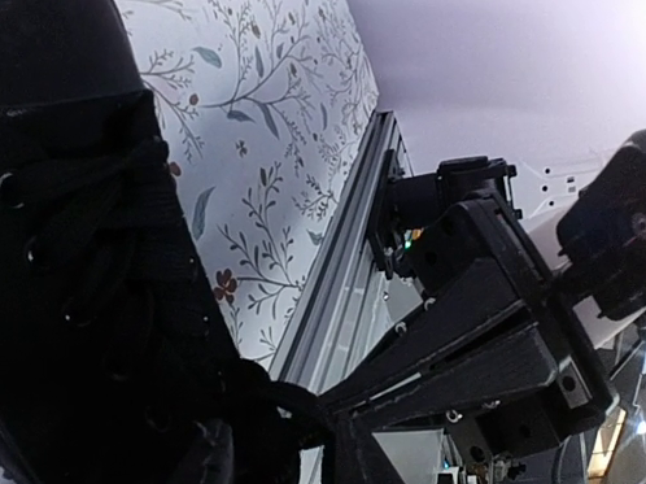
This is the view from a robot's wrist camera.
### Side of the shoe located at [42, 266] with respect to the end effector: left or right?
left

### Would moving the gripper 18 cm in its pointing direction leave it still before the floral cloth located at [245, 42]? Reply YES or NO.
YES

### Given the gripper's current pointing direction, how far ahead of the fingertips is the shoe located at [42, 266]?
~0.013 m

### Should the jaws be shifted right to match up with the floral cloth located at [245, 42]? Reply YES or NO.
NO

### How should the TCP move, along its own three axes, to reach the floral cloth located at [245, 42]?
left: 0.026 m, up: 0.069 m and forward: 0.233 m

